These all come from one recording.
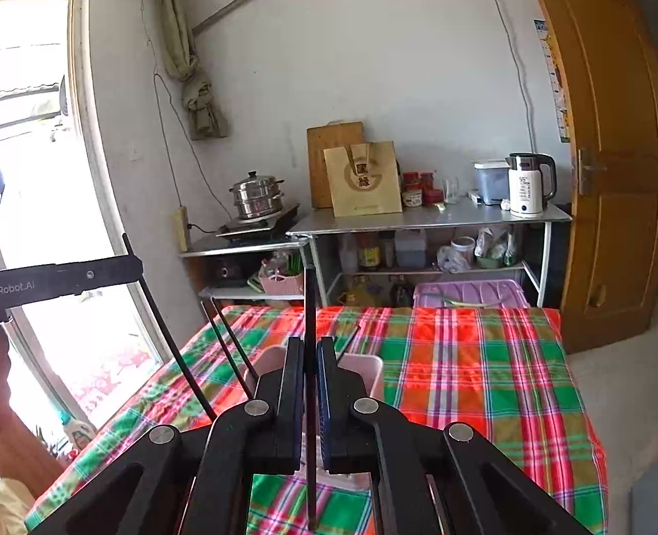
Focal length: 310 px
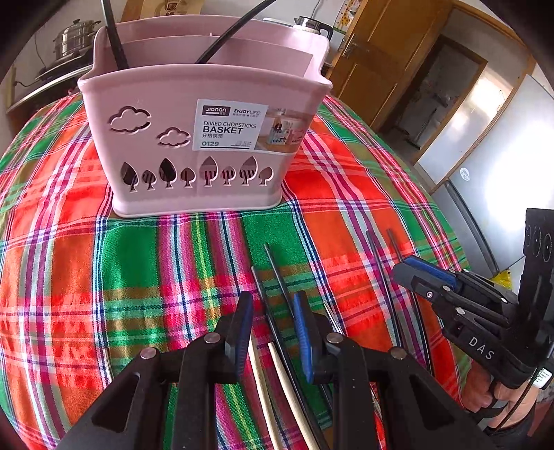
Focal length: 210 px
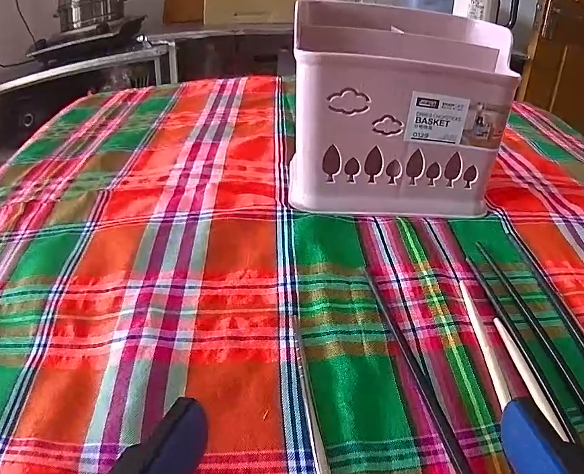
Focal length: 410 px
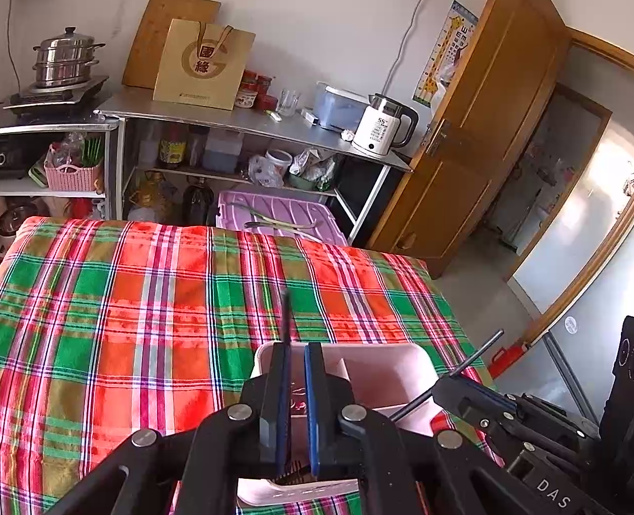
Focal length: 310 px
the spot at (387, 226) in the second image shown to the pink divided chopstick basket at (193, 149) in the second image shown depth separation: 0.10 m
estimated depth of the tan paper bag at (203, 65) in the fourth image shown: 0.88 m
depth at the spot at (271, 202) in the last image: 1.39 m
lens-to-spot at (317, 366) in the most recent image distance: 0.10 m
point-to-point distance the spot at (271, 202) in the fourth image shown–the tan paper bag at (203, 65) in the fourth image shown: 0.69 m
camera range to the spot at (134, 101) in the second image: 0.07 m
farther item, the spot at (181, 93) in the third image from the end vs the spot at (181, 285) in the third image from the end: the spot at (181, 285) in the third image from the end
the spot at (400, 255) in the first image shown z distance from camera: 1.52 m
